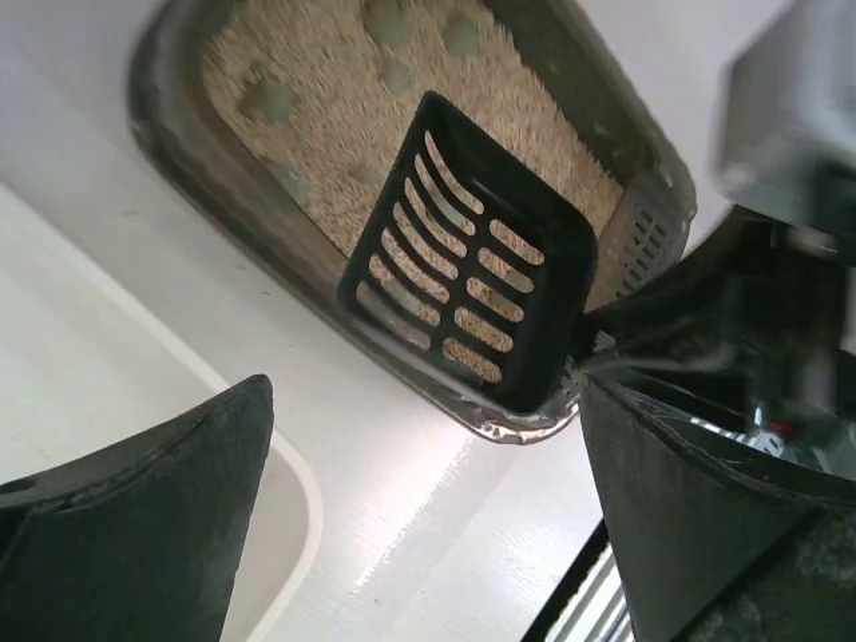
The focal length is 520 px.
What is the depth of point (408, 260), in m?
0.211
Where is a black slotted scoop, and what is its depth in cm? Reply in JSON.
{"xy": [468, 274], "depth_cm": 23.4}
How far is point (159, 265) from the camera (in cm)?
32.4
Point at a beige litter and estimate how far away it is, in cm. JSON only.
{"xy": [337, 141], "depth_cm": 34.3}
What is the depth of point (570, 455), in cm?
45.0
